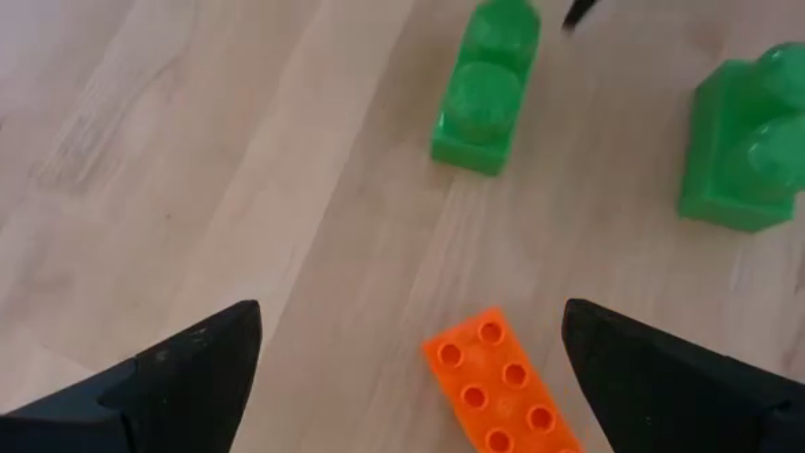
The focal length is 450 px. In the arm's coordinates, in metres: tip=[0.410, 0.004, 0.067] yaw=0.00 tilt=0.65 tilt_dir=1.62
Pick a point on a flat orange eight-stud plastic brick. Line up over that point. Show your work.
Flat orange eight-stud plastic brick: pixel (508, 401)
Where the gripper would land: (404, 350)
Error right in the image ≈ 0.035 m
Error up in the image ≈ -0.018 m
Image right, in the arm's axes = (cos(yaw), sin(yaw)) = (cos(0.00), sin(0.00)) = (1.000, 0.000)
Image up, in the arm's axes = (-sin(yaw), cos(yaw)) = (0.000, 1.000)
Move = error right · image right + error up · image up = 0.035 · (1.000, 0.000) + (-0.018) · (0.000, 1.000) = (0.035, -0.018) m
Target = tip + move = (0.410, 0.004) + (0.035, -0.018) = (0.445, -0.014) m
Length of the move = √(0.035² + (-0.018)²) = 0.039 m
Lined up already (within 0.02 m)? 0.039 ≥ 0.02, so no
